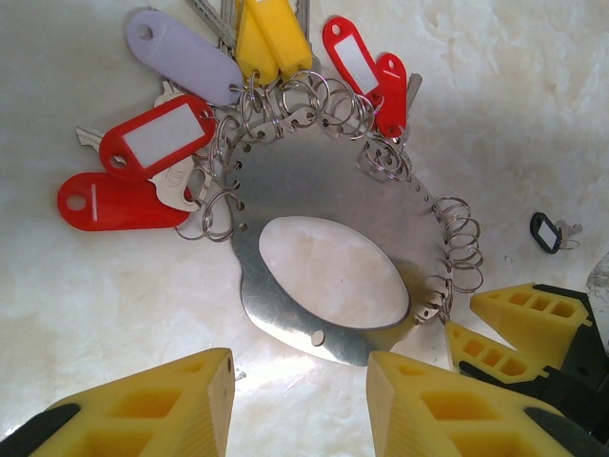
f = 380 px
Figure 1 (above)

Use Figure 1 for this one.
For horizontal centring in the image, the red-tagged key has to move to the right.
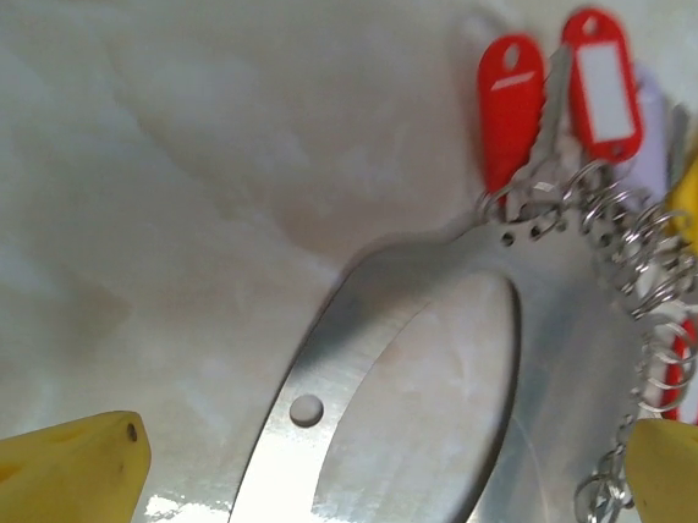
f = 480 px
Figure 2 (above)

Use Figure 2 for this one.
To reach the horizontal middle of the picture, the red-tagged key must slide left.
